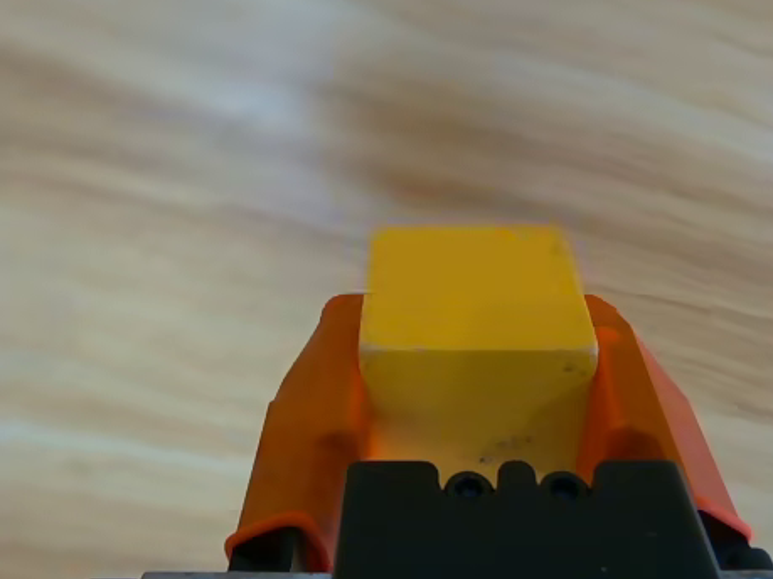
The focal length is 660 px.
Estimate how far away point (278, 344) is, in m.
0.216
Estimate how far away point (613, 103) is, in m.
0.190
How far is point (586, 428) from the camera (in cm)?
12.5
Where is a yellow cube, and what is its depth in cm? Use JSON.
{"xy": [475, 337], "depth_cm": 12.0}
